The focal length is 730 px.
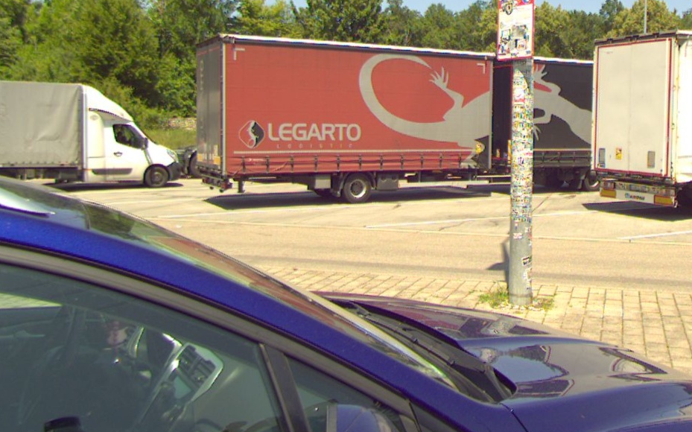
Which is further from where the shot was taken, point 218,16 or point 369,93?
point 218,16

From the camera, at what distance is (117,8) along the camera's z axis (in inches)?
1493

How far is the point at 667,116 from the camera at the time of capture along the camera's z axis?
1511 cm

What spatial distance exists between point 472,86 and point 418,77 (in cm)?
178

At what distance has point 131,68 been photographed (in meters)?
37.6

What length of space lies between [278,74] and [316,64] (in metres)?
0.99

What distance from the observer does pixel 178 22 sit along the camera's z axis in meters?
41.1

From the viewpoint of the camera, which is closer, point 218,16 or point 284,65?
point 284,65

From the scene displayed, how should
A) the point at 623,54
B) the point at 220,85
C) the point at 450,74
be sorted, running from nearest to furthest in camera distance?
the point at 623,54 < the point at 220,85 < the point at 450,74

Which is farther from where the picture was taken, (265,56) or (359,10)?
(359,10)

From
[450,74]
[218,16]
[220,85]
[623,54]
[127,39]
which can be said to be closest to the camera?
[623,54]

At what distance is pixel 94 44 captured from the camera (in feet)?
123

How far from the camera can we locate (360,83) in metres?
19.0

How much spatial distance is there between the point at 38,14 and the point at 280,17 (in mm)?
14027

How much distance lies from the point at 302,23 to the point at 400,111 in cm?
2886

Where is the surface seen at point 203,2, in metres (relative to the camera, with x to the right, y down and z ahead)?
(-7.74, -11.30, 40.71)

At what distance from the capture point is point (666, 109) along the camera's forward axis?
15095mm

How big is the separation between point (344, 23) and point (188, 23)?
926 centimetres

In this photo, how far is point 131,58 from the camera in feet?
124

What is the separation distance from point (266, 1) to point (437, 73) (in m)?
27.2

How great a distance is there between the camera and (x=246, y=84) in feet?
58.1

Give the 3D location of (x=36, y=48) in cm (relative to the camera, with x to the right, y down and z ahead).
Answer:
(-1707, -905, 4239)

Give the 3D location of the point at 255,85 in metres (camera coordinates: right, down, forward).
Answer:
(-2.15, -3.04, 17.82)
